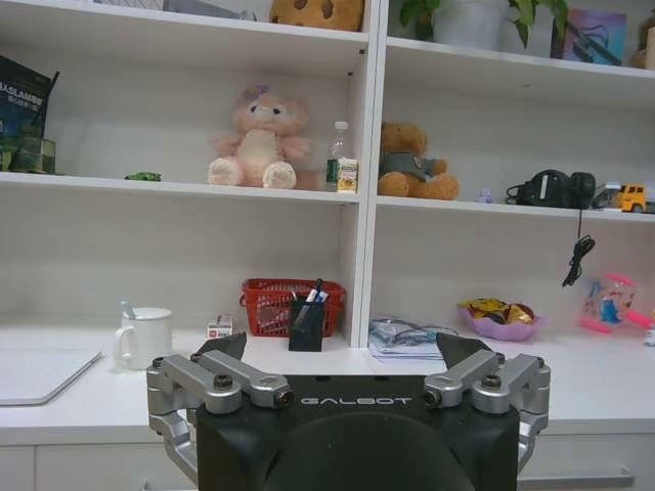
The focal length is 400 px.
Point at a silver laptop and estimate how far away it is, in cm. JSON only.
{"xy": [41, 373], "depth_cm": 65.0}
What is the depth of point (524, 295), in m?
1.22
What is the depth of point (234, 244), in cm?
109.5
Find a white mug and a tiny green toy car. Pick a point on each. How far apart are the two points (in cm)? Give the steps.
White mug: pixel (144, 336), depth ≈ 71.0 cm
Tiny green toy car: pixel (144, 177), depth ≈ 88.1 cm
Difference in the image plane ≈ 32.2 cm
Depth difference = 88.1 − 71.0 = 17.1 cm
Distance = √(difference in the image plane² + depth difference²) = √(32.2² + 17.1²) = 36.5 cm
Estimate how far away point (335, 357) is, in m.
0.84
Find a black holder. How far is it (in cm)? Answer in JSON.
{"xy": [305, 320], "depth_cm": 86.1}
